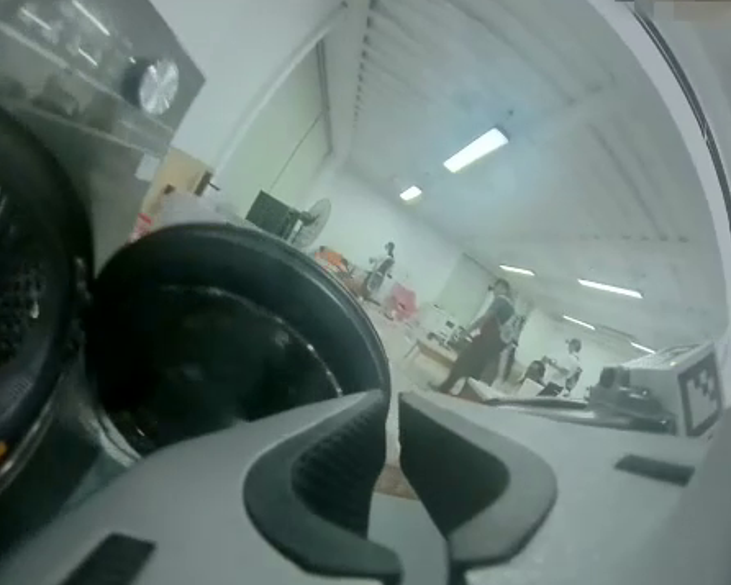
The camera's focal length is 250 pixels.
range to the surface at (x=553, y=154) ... 78 in
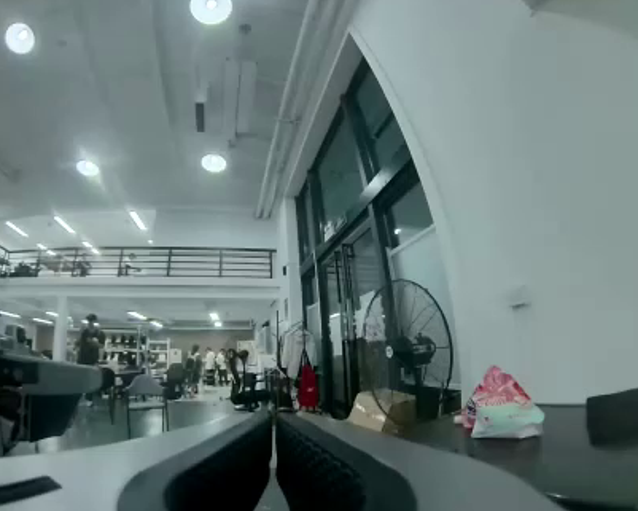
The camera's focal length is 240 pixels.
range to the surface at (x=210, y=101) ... 154 in
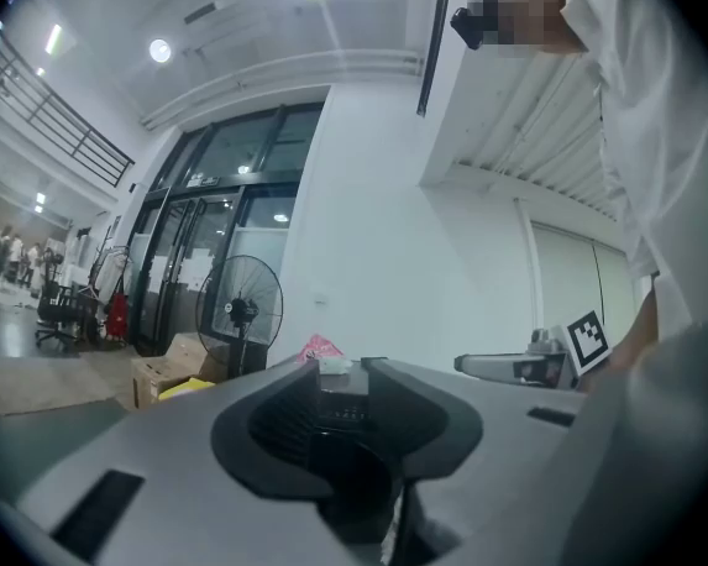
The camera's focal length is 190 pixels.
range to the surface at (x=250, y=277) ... 75 in
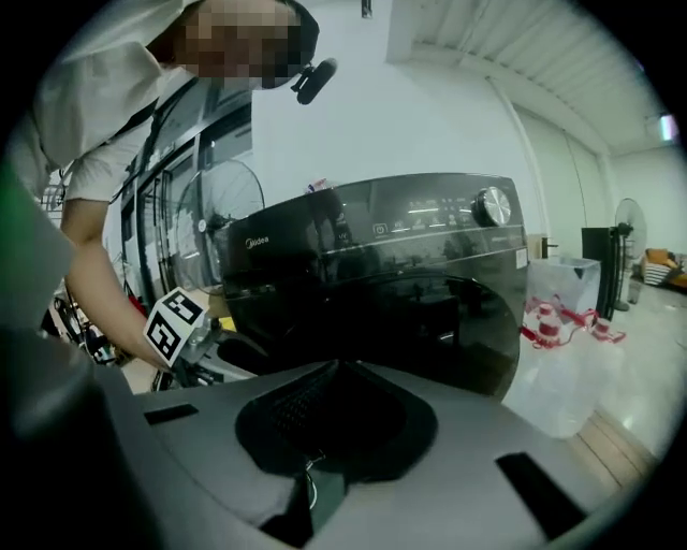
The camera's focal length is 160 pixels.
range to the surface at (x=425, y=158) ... 35 in
